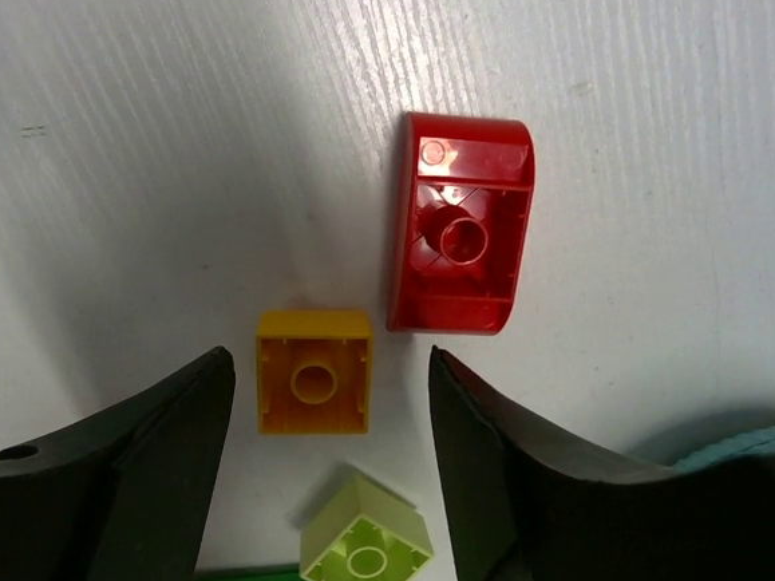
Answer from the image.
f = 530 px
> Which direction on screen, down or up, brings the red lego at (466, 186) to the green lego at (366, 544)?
Down
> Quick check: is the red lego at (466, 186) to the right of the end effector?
Yes
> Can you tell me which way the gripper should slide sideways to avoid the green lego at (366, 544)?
Left
